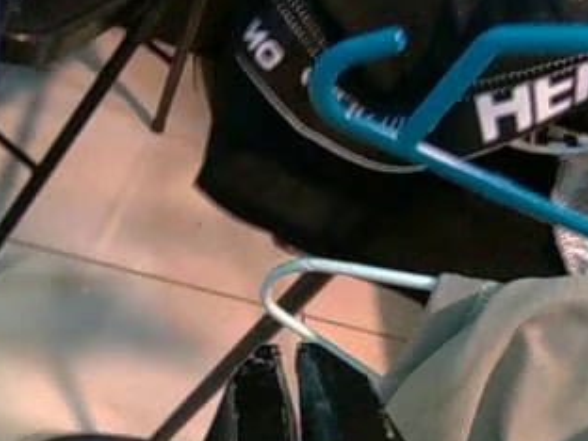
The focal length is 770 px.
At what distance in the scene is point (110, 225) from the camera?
100.5 centimetres

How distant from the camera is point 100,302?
936 millimetres

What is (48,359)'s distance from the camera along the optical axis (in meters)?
0.862

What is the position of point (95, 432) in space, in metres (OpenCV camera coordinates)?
(-0.225, 0.240, 0.832)

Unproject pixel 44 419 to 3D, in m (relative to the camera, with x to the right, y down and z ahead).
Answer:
(-0.281, 0.224, 0.822)

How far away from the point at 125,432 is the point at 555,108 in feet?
2.266

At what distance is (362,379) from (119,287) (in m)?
0.900

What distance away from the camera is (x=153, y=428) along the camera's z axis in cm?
86.6

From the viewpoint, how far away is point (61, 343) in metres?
0.879

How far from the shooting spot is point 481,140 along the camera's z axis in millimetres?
295

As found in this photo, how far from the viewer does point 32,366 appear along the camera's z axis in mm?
848

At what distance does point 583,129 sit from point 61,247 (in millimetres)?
760

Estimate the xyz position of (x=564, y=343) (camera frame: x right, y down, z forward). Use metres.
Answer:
(0.050, 0.023, 0.145)

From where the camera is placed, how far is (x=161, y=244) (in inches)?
40.37

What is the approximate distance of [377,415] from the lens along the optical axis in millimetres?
86
